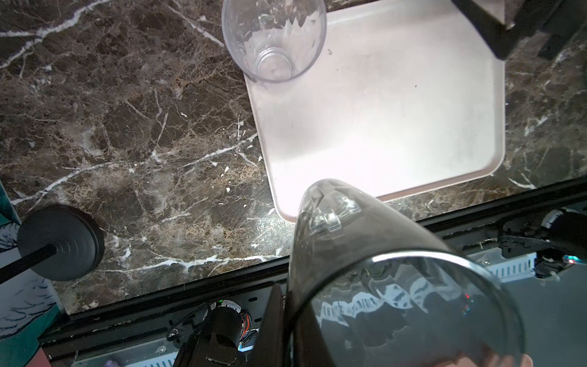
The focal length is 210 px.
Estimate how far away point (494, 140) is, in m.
0.336
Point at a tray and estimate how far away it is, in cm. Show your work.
Location: (390, 120)
Edge pixels: (257, 130), (504, 72)
Size in the image = sqrt((504 - 257)^2 + (130 - 72)^2) = 254 px
Actual size ≈ 39.5 cm
Distance from the camera = focal length * actual size / size in the image = 210 * 39.5 / 254 = 32.7 cm
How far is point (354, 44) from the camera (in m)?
0.299
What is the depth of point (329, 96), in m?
0.309
